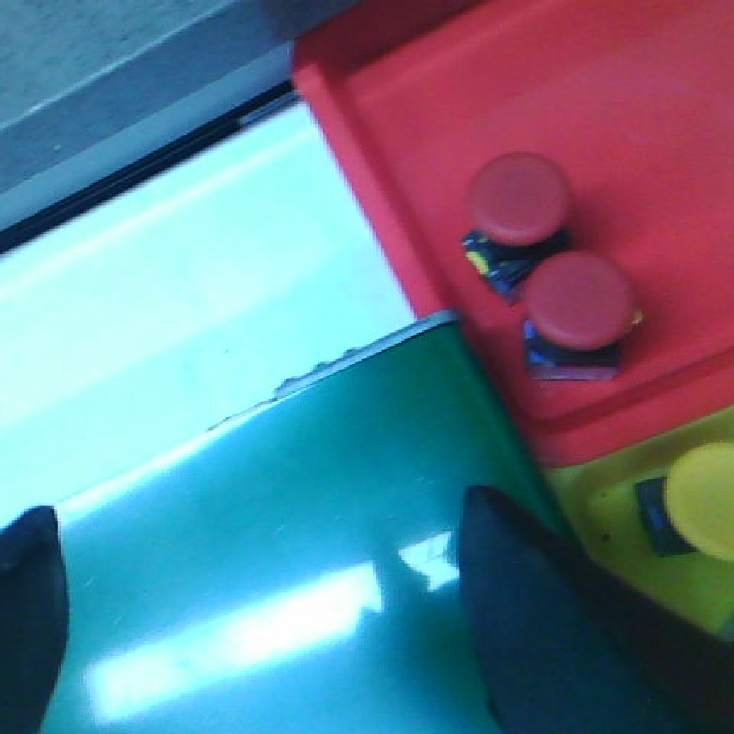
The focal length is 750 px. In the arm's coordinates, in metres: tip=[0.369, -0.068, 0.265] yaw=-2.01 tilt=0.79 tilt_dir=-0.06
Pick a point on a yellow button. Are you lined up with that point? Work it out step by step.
Yellow button: pixel (707, 480)
Going straight down, the gripper lands at: (432, 595)
Error right in the image ≈ 0.091 m
Error up in the image ≈ 0.030 m
Image right, in the arm's axes = (cos(yaw), sin(yaw)) = (cos(-2.01), sin(-2.01)) = (-0.425, -0.905)
Image up, in the arm's axes = (-sin(yaw), cos(yaw)) = (0.905, -0.425)
Move = error right * image right + error up * image up = 0.091 * (-0.425, -0.905) + 0.030 * (0.905, -0.425) = (-0.012, -0.095) m
Target = tip + move = (0.369, -0.068) + (-0.012, -0.095) = (0.357, -0.163) m
Distance to move = sqrt((-0.012)^2 + (-0.095)^2) = 0.096 m
Lined up (within 0.02 m)? 0.096 >= 0.02, so no
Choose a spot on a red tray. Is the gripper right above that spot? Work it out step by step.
Red tray: pixel (626, 90)
Going straight down, the gripper lands at: (432, 595)
Error right in the image ≈ 0.107 m
Error up in the image ≈ 0.226 m
Image right, in the arm's axes = (cos(yaw), sin(yaw)) = (cos(-2.01), sin(-2.01)) = (-0.425, -0.905)
Image up, in the arm's axes = (-sin(yaw), cos(yaw)) = (0.905, -0.425)
Move = error right * image right + error up * image up = 0.107 * (-0.425, -0.905) + 0.226 * (0.905, -0.425) = (0.159, -0.193) m
Target = tip + move = (0.369, -0.068) + (0.159, -0.193) = (0.528, -0.261) m
Distance to move = sqrt(0.159^2 + (-0.193)^2) = 0.250 m
Lined up (within 0.02 m)? 0.250 >= 0.02, so no
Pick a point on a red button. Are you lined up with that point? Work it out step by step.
Red button: pixel (520, 191)
Going straight down, the gripper lands at: (432, 595)
Error right in the image ≈ 0.050 m
Error up in the image ≈ 0.142 m
Image right, in the arm's axes = (cos(yaw), sin(yaw)) = (cos(-2.01), sin(-2.01)) = (-0.425, -0.905)
Image up, in the arm's axes = (-sin(yaw), cos(yaw)) = (0.905, -0.425)
Move = error right * image right + error up * image up = 0.050 * (-0.425, -0.905) + 0.142 * (0.905, -0.425) = (0.107, -0.106) m
Target = tip + move = (0.369, -0.068) + (0.107, -0.106) = (0.476, -0.174) m
Distance to move = sqrt(0.107^2 + (-0.106)^2) = 0.151 m
Lined up (within 0.02 m)? 0.151 >= 0.02, so no
